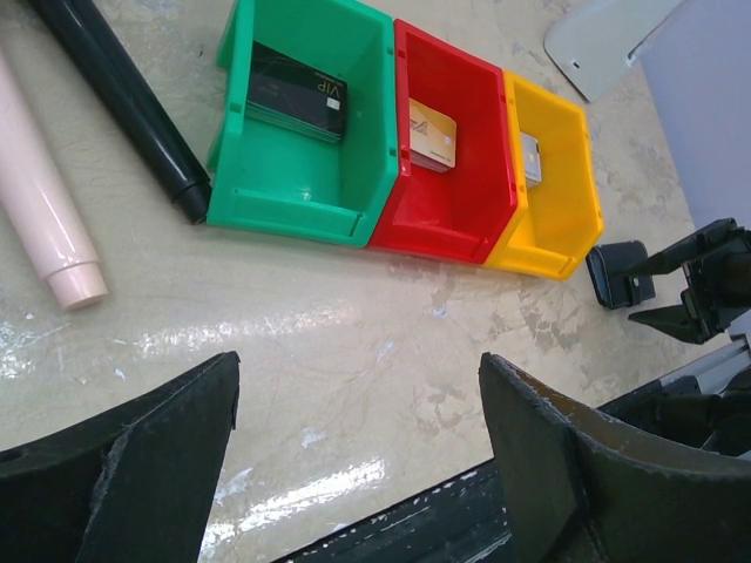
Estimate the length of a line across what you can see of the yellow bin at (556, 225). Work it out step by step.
Real size ≈ 18.2 cm
Opposite edges: (541, 275), (558, 98)
Size in pixels = √((558 - 541)² + (275 - 98)²) = 178 px
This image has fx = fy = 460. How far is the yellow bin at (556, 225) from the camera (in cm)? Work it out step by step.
Depth = focal length · real size / size in pixels = 460 · 18.2 / 178 = 47.0 cm
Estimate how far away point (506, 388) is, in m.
0.116
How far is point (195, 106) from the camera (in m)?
0.343
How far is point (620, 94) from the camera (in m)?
0.698
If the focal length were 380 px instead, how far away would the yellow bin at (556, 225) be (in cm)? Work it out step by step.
Depth = focal length · real size / size in pixels = 380 · 18.2 / 178 = 38.9 cm
